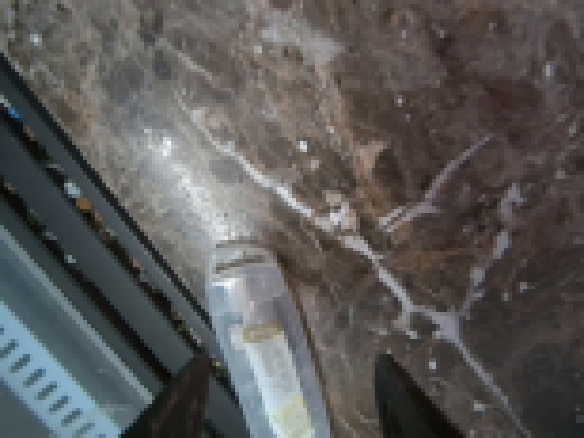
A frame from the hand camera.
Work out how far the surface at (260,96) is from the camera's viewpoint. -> About 128 millimeters
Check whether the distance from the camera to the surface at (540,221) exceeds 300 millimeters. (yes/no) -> No
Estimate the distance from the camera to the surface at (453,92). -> About 126 millimeters
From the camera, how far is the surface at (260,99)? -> About 128 millimeters
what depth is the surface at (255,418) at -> About 134 millimeters
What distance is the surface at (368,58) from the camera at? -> About 125 millimeters
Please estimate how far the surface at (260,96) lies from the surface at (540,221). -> About 163 millimeters
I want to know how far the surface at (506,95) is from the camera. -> About 126 millimeters
